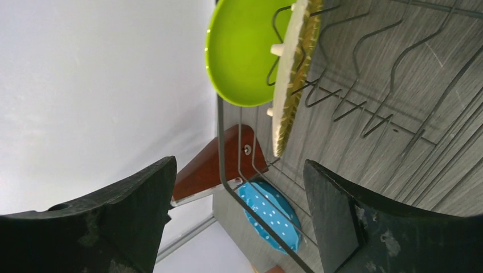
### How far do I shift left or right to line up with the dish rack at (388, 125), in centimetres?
15.7 centimetres to the right

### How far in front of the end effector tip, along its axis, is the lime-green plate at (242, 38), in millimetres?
about 155 millimetres

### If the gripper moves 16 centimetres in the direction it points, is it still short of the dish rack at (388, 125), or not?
no

